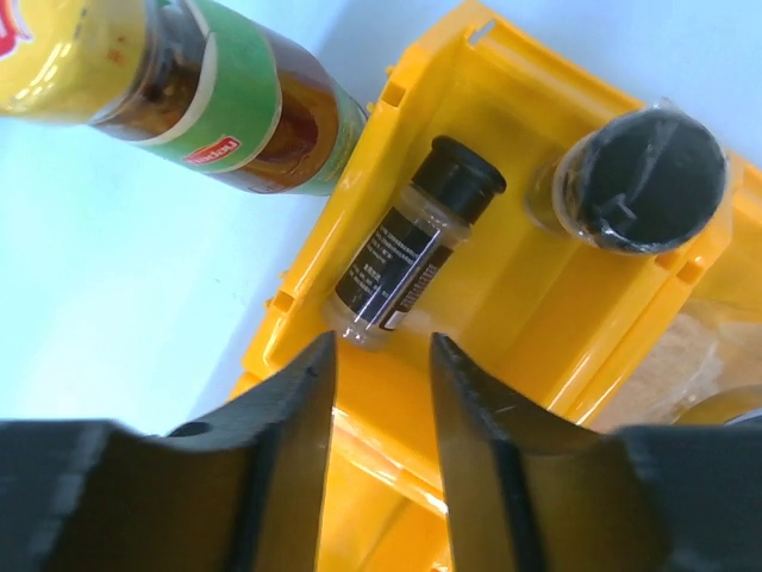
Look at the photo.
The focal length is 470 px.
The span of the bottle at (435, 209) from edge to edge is 3.5 centimeters.
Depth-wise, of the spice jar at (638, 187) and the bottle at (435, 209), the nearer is the spice jar.
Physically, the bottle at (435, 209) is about 10.2 centimeters in length.
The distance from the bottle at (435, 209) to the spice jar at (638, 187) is 8.7 centimeters.
